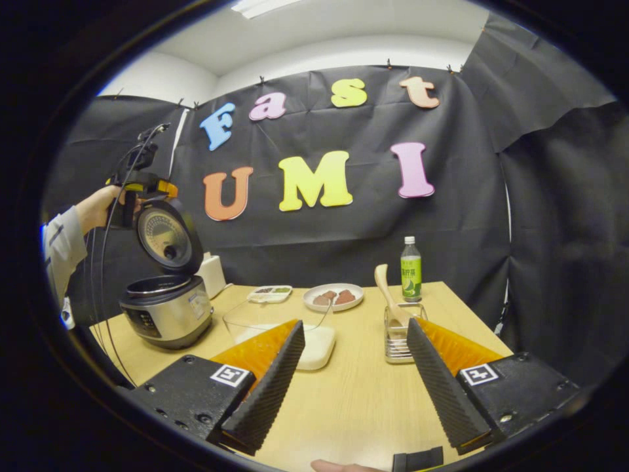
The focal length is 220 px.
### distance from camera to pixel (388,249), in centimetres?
85.7 centimetres.

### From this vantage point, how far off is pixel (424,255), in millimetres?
800 millimetres.

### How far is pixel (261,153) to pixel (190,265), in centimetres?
73.1 centimetres.

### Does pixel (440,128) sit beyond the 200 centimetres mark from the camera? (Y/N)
N.

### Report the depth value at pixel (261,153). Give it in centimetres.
97.2 centimetres.

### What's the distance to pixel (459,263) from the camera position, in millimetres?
736 millimetres.

